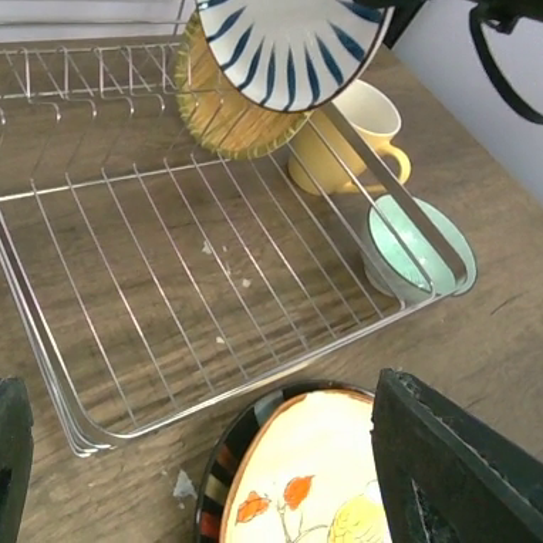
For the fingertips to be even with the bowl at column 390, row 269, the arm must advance 0.339 metres.
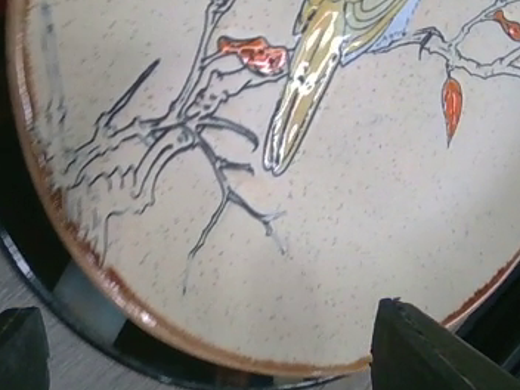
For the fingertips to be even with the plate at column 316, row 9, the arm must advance 0.078 metres.
